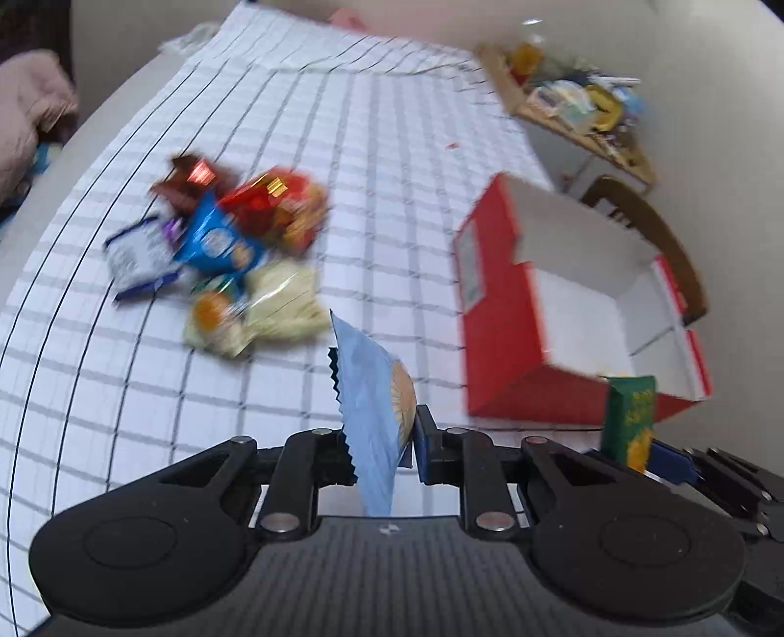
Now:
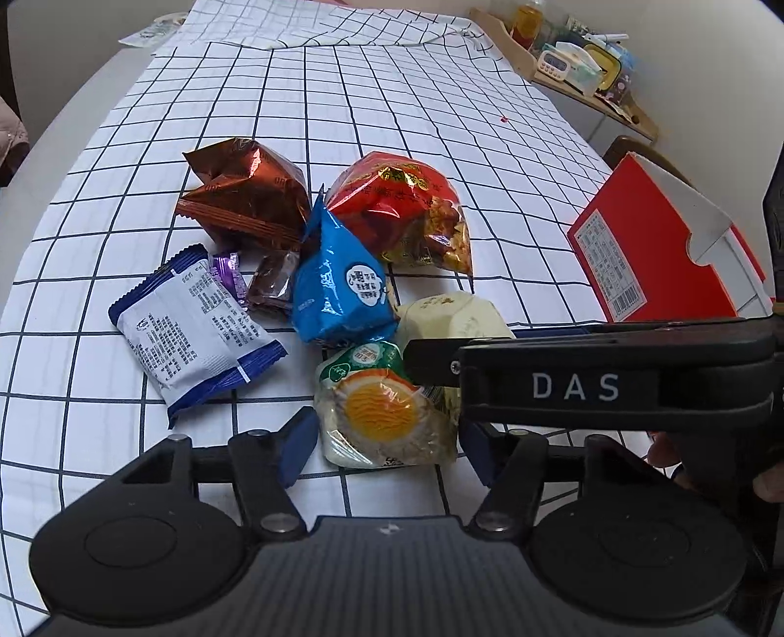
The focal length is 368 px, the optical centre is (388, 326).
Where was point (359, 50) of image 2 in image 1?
[351, 76]
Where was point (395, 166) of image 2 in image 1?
[273, 175]
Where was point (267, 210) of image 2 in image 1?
[200, 196]
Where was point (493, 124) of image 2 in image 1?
[439, 148]
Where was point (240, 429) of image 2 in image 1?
[152, 313]
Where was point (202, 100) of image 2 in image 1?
[203, 111]
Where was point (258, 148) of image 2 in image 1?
[204, 158]
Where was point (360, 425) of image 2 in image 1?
[198, 310]
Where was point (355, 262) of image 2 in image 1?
[222, 227]
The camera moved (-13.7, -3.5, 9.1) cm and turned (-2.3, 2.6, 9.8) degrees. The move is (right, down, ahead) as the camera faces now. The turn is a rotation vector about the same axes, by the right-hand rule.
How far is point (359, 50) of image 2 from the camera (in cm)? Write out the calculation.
Match in image 1: (351, 76)
Lens distortion: too large to triangulate
Depth ~ 47.6 cm
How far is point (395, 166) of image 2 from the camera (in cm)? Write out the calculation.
Match in image 1: (273, 175)
Lens distortion: too large to triangulate
Depth ~ 18.6 cm
